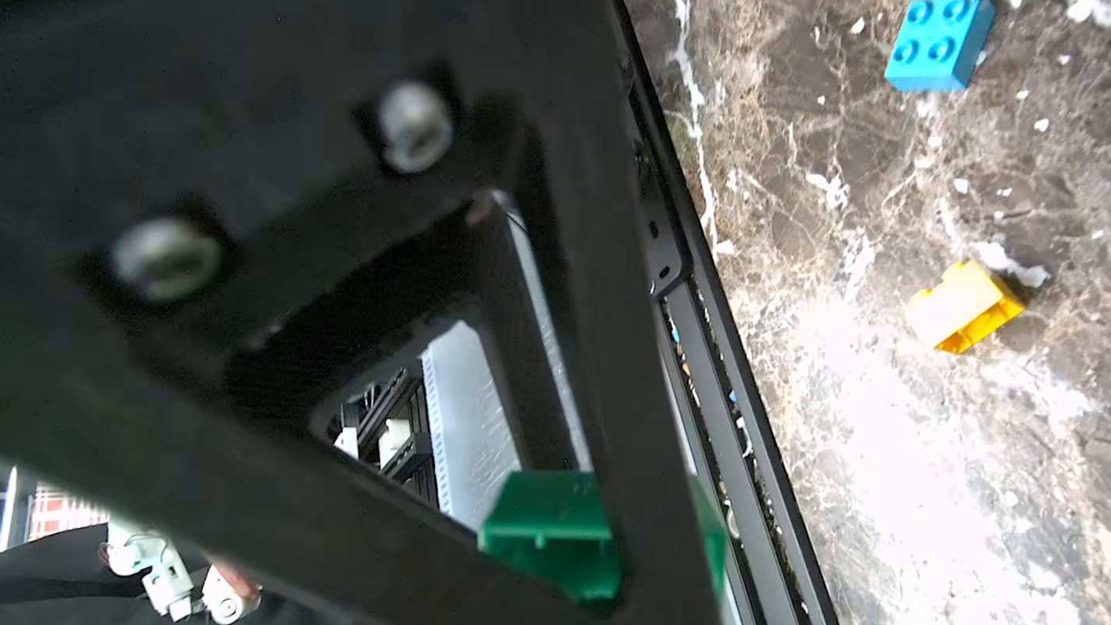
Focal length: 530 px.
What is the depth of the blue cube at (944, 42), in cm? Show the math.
Physical size ≈ 3.6 cm
Edges: (902, 26), (977, 55)
Size in pixels = √((977 − 902)² + (55 − 26)²) = 80 px
Distance = focal length × physical size / size in pixels = 530 × 3.6 / 80 = 23.9 cm
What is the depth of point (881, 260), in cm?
27.6
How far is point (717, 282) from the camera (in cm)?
36.7
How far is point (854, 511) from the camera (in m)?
0.28
